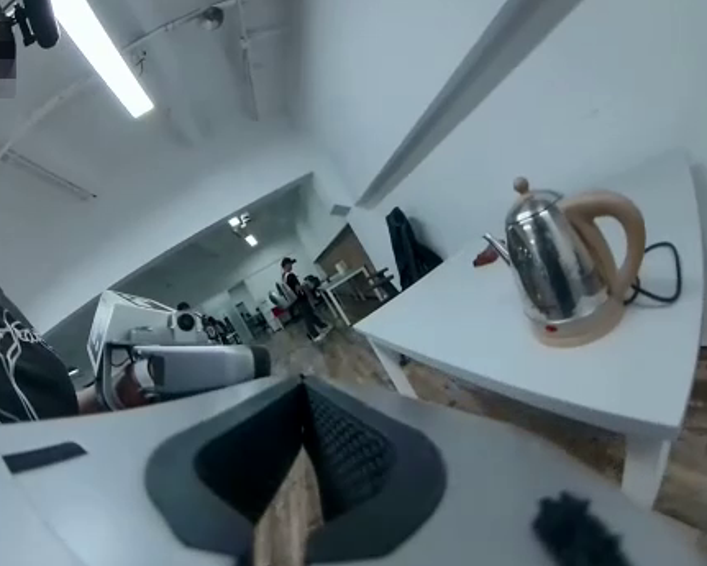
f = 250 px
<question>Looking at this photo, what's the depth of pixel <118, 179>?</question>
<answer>2.14 m.</answer>
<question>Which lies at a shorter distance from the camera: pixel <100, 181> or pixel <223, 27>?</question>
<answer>Pixel <223, 27>.</answer>
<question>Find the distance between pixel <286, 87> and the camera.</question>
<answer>2.31 m.</answer>
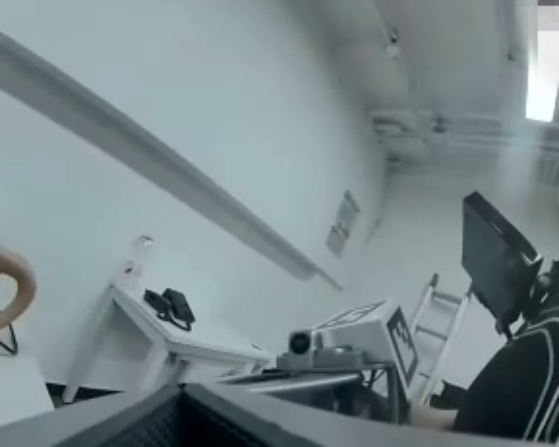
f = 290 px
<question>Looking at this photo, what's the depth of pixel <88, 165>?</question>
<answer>1.09 m.</answer>
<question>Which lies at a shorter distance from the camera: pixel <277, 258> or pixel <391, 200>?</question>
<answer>Pixel <277, 258>.</answer>
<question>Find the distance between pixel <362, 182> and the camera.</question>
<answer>2.89 m.</answer>
